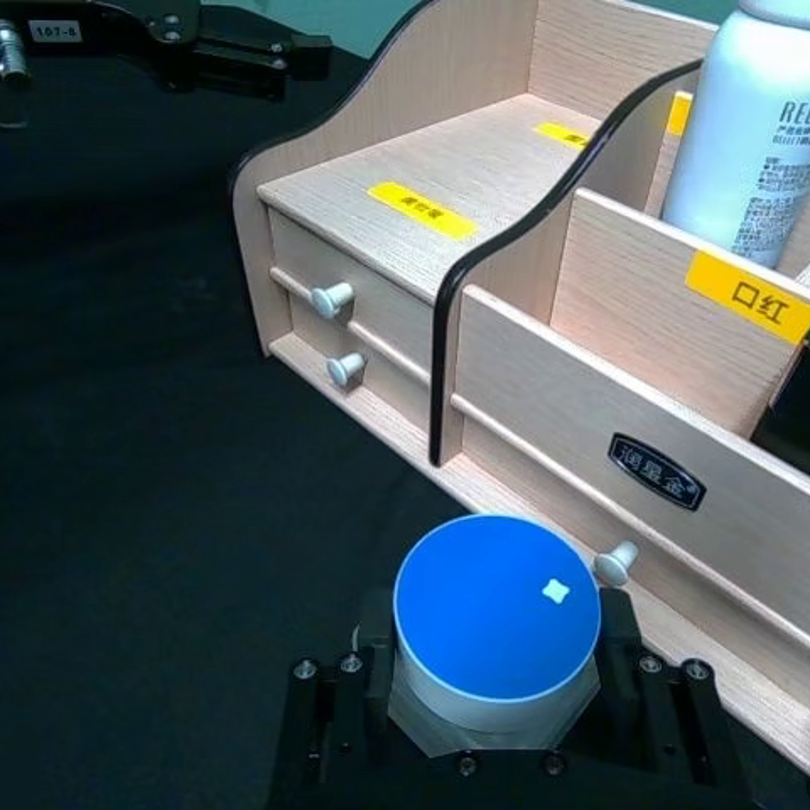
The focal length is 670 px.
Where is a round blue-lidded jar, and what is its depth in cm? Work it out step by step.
Position in the image: (498, 616)
Edge pixels: (496, 515), (496, 731)
Size in the image = 731 - 515 = 216 px
Real size ≈ 4.8 cm
Depth = focal length * real size / size in the image = 670 * 4.8 / 216 = 14.9 cm
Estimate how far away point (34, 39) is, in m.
0.267
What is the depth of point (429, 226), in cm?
24.9
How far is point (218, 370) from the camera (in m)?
0.305
